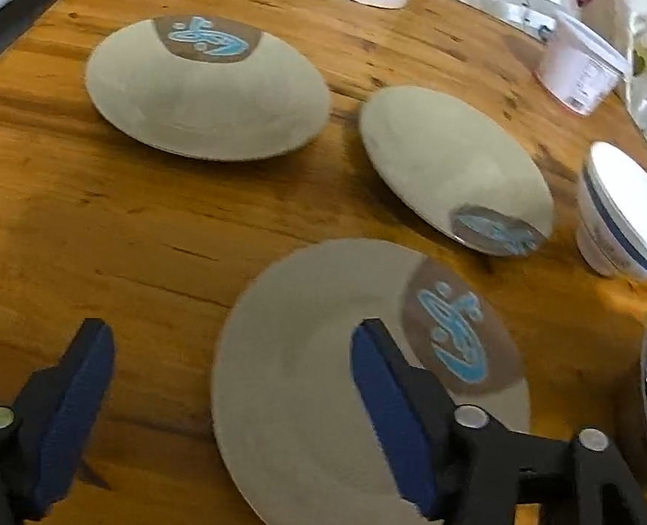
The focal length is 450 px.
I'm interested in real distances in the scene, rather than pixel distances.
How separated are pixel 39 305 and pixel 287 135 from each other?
0.521 feet

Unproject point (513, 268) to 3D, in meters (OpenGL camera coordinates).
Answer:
(0.123, -0.006, -0.272)

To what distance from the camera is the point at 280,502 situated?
146mm

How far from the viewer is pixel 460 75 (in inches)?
16.01

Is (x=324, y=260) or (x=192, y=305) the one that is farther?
(x=324, y=260)

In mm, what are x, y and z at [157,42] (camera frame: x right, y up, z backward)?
(-106, 146, -260)

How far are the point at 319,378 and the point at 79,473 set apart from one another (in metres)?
0.102

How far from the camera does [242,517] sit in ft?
0.486

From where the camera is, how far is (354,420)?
0.181 m

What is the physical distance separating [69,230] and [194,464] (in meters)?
0.119

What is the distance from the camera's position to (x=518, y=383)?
0.207 meters

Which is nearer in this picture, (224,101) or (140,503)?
(140,503)

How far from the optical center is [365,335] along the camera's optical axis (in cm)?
11.3

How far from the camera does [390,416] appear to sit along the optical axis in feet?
0.311

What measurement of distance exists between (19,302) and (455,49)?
1.555 ft

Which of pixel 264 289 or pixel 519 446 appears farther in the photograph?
pixel 264 289

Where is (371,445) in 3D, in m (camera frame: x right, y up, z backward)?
(0.022, -0.075, -0.177)

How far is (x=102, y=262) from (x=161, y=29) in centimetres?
18.2

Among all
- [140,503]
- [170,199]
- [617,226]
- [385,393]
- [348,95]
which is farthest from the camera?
[348,95]

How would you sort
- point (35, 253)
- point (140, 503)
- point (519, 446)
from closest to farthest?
point (519, 446) → point (140, 503) → point (35, 253)

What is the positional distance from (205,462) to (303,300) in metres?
0.079

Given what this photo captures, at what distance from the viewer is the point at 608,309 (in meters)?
0.288

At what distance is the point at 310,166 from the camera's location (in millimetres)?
259
